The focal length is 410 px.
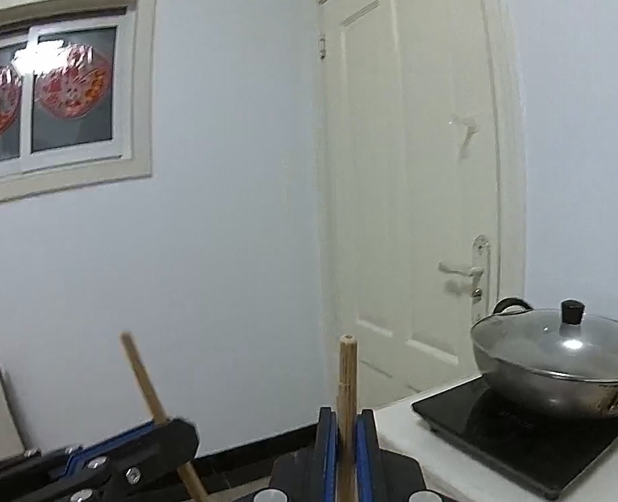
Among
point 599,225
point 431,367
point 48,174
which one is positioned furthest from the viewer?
point 48,174

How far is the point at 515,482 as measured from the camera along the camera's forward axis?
1.358 ft

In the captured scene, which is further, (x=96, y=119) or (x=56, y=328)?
(x=96, y=119)

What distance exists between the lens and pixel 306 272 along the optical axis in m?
1.742

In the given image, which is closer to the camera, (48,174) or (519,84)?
(519,84)

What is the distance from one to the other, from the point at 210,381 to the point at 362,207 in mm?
910

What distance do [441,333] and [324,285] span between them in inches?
27.89

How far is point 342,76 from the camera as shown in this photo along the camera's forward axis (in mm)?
1488

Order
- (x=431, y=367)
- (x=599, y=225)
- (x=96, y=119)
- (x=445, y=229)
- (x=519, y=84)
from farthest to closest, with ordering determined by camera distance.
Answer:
1. (x=96, y=119)
2. (x=431, y=367)
3. (x=445, y=229)
4. (x=519, y=84)
5. (x=599, y=225)

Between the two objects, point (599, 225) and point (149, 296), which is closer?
point (599, 225)

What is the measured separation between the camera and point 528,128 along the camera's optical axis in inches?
32.16

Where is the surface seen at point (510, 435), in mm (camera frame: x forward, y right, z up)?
(465, 267, -238)

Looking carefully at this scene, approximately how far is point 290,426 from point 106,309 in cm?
96.6

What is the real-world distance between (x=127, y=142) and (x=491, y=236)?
52.56 inches

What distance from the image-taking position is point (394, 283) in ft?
4.381

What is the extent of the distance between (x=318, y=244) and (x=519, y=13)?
121.2 centimetres

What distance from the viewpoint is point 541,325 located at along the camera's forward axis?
58.8 centimetres

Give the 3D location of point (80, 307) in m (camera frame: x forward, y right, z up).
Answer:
(1.370, -0.852, -0.178)

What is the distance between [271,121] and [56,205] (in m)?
0.892

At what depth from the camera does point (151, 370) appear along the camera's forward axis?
1.494 metres

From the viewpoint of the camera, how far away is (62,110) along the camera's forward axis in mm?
1373

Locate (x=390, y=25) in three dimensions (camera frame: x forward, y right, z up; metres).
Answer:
(1.210, 0.246, 0.756)

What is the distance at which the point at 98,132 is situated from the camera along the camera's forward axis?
1441mm
